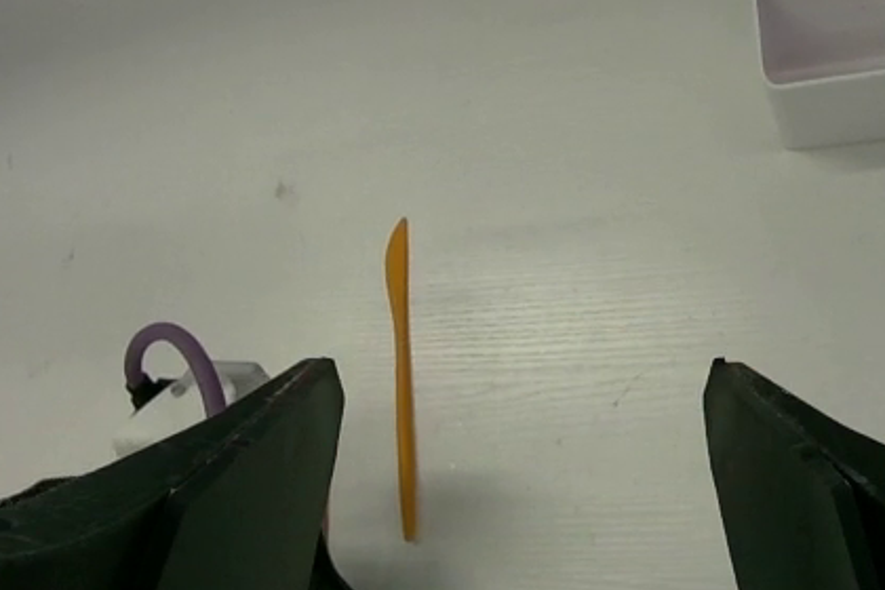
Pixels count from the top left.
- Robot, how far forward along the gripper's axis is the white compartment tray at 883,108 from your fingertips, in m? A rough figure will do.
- About 0.22 m
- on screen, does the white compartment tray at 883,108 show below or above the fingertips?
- Above
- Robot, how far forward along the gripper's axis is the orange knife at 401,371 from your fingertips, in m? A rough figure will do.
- About 0.18 m
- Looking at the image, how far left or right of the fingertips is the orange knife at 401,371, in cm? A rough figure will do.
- Left by 7 cm
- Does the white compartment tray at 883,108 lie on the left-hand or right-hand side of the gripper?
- Right
